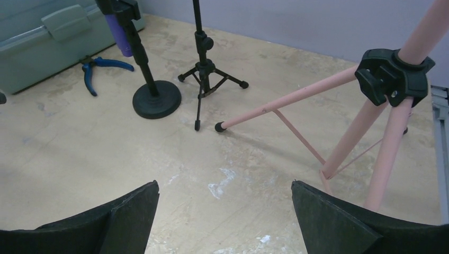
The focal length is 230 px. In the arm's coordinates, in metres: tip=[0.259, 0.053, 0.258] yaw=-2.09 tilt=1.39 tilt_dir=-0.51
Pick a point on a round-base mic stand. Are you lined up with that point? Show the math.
Round-base mic stand: at (156, 99)
Where the gripper would land, going straight down: below the image
Error right in the image ≈ -0.164 m
Error up in the image ≈ 0.306 m
Image right, in the arm's axes = (cos(yaw), sin(yaw)) = (cos(-2.09), sin(-2.09)) = (-0.496, -0.868)
Image up, in the arm's axes = (-sin(yaw), cos(yaw)) = (0.868, -0.496)
Move = error right × image right + error up × image up = -0.164 × (-0.496, -0.868) + 0.306 × (0.868, -0.496) = (0.347, -0.009) m
New position = tip + move = (0.259, 0.053) + (0.347, -0.009) = (0.606, 0.044) m
Length of the move = √(0.347² + (-0.009)²) = 0.347 m
Lined up (within 0.02 m)? 0.347 ≥ 0.02, so no
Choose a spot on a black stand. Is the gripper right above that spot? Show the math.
Black stand: at (205, 66)
Where the gripper would land, going straight down: below the image
Error right in the image ≈ -0.048 m
Error up in the image ≈ 0.315 m
Image right, in the arm's axes = (cos(yaw), sin(yaw)) = (cos(-2.09), sin(-2.09)) = (-0.496, -0.868)
Image up, in the arm's axes = (-sin(yaw), cos(yaw)) = (0.868, -0.496)
Move = error right × image right + error up × image up = -0.048 × (-0.496, -0.868) + 0.315 × (0.868, -0.496) = (0.297, -0.115) m
New position = tip + move = (0.259, 0.053) + (0.297, -0.115) = (0.556, -0.062) m
Length of the move = √(0.297² + (-0.115)²) = 0.318 m
Lined up (within 0.02 m)? 0.318 ≥ 0.02, so no
